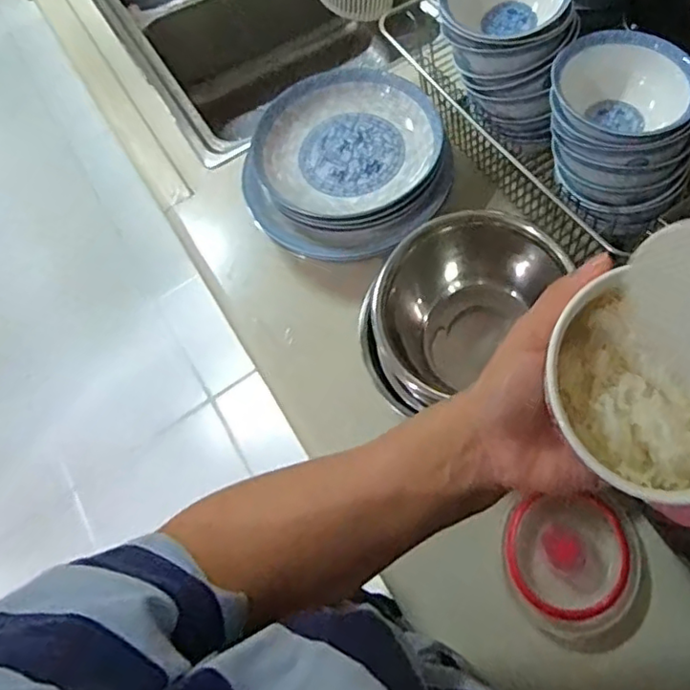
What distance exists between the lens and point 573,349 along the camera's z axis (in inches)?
10.70

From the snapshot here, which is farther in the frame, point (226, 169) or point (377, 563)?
point (226, 169)

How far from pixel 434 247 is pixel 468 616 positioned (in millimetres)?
277

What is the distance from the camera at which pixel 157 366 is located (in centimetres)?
163.4

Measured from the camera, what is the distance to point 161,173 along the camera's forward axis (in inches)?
26.50

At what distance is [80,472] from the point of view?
1.609 metres

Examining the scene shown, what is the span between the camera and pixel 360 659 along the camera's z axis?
0.944 ft

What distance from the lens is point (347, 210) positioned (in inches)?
21.51

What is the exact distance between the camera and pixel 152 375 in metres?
1.630

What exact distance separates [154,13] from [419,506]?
79.1cm

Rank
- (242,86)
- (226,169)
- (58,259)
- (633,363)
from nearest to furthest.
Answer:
(633,363)
(226,169)
(242,86)
(58,259)

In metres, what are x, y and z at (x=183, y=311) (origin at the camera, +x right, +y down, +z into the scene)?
(-0.394, -0.103, 1.643)

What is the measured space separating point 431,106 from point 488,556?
0.398 m

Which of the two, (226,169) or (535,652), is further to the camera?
(226,169)

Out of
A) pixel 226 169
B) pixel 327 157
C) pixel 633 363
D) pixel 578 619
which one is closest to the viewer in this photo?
pixel 633 363

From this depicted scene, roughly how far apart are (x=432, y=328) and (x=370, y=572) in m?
0.245

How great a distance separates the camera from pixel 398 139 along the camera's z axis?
0.576 m

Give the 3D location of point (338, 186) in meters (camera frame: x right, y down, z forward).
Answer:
(-0.005, -0.151, 0.565)

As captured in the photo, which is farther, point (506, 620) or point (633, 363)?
point (506, 620)

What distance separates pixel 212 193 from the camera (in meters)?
0.675

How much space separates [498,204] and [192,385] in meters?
1.113

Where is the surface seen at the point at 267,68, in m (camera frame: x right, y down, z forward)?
(-0.128, -0.455, 0.963)

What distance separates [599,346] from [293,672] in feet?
0.598
